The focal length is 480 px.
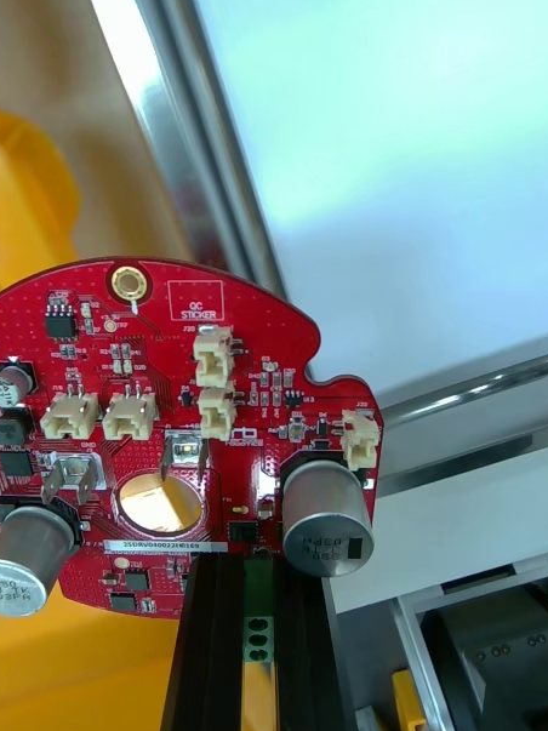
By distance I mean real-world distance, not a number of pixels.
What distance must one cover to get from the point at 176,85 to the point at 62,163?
5.2 cm

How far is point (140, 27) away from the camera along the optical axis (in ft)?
0.421

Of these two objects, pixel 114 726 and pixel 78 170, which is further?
pixel 114 726

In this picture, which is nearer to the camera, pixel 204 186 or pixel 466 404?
pixel 204 186

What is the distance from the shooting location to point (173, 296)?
8.6 centimetres

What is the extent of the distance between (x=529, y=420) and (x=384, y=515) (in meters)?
0.090

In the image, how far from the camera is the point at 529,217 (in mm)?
186

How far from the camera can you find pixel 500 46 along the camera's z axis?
15.9cm

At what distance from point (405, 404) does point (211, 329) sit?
15.0 centimetres

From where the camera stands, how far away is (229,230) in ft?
0.548

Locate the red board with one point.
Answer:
[164,441]

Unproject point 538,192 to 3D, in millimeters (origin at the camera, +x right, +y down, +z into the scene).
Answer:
(102, -67, 182)

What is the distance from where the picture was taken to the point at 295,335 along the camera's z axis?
0.296ft

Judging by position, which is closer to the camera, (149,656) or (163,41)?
(163,41)

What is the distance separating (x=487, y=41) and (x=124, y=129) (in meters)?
0.129

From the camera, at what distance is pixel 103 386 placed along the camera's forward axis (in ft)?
0.306

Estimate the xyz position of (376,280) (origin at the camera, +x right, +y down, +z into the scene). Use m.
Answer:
(0.041, -0.034, 0.191)

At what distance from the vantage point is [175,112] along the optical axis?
14.1 centimetres
